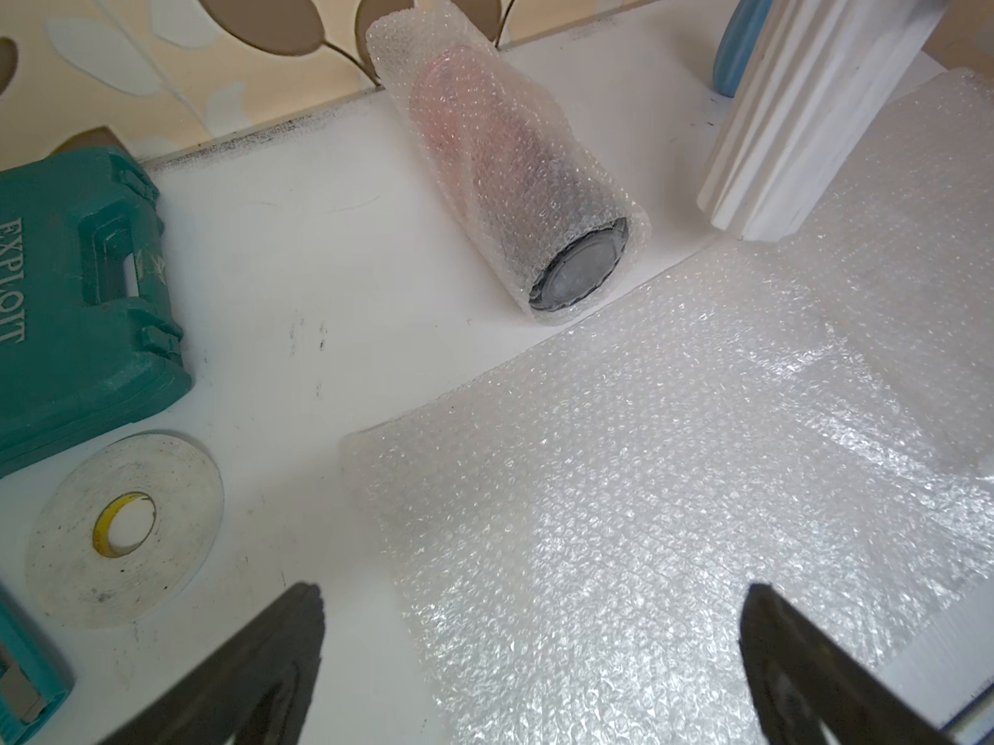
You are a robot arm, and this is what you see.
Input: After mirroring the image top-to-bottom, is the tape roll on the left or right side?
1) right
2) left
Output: 2
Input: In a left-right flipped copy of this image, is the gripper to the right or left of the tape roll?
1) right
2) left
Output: 2
